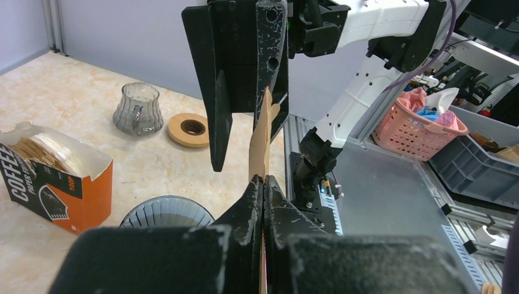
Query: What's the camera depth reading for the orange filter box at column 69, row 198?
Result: 361 mm.
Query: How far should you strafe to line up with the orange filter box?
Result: Left by 269 mm.
